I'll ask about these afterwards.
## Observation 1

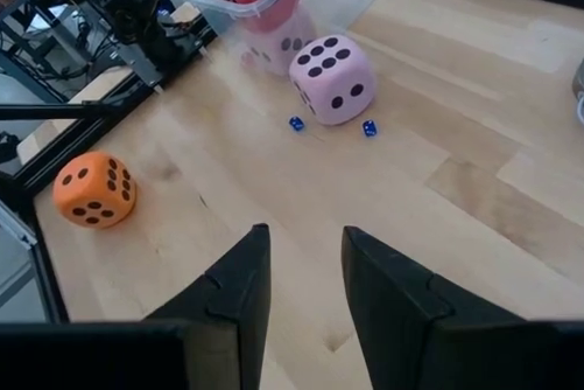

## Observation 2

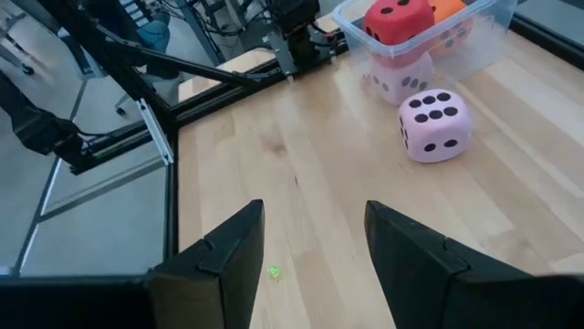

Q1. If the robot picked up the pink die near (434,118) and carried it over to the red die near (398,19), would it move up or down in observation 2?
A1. up

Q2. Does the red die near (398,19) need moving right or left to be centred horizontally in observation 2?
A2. left

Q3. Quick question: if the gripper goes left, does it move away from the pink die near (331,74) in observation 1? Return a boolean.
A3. true

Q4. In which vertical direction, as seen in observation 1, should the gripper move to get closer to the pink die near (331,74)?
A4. up

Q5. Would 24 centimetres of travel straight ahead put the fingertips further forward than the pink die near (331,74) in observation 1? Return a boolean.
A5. false

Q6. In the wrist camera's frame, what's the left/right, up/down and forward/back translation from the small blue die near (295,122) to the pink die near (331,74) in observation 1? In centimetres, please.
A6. right: 3.7 / up: 4.4 / back: 7.4

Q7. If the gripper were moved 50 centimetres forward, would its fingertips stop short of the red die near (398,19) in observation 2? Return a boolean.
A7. false

